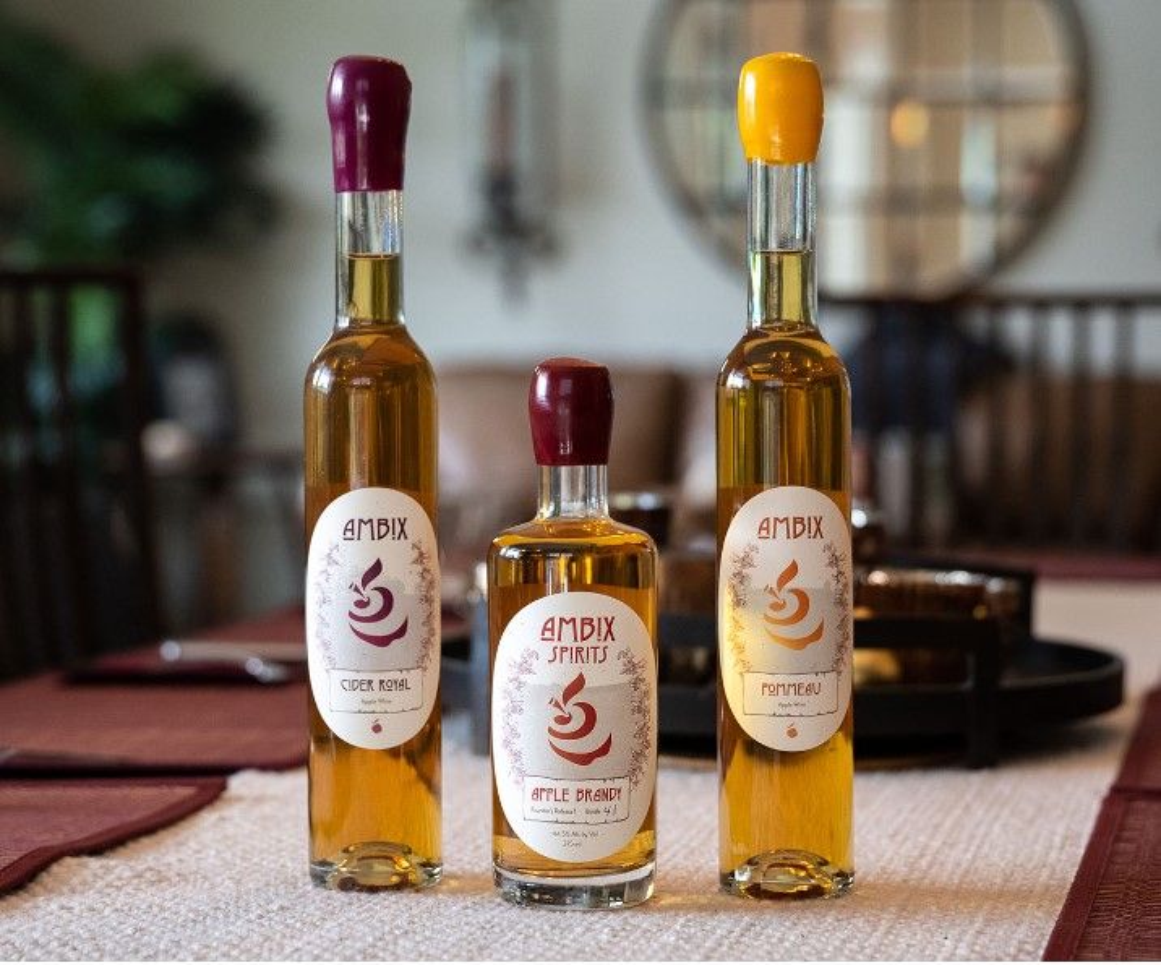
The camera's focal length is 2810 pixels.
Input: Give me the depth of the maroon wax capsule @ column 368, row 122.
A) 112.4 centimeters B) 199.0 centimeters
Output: A
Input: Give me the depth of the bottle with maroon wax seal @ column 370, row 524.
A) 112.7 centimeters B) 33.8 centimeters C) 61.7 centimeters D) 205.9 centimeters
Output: A
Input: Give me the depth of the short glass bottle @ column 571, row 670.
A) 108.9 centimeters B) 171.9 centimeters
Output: A
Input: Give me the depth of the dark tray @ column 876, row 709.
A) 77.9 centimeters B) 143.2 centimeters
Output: B
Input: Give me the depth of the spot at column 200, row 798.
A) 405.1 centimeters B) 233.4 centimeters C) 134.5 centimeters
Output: C
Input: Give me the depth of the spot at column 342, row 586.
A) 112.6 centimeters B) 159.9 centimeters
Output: A
